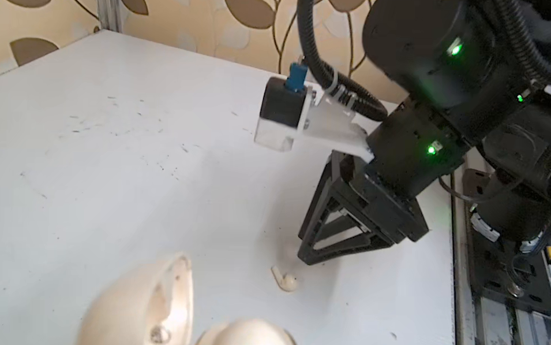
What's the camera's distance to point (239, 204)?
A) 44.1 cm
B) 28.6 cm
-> A)
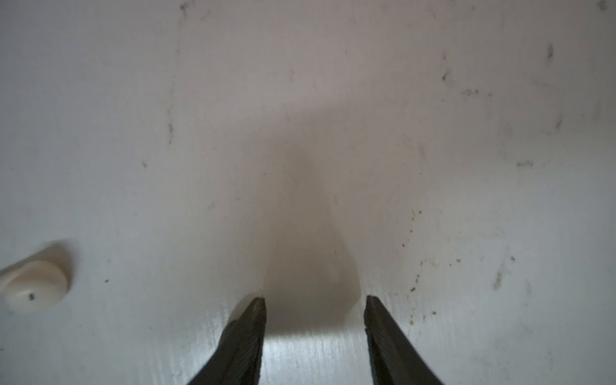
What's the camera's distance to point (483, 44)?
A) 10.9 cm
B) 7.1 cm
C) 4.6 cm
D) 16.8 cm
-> A)
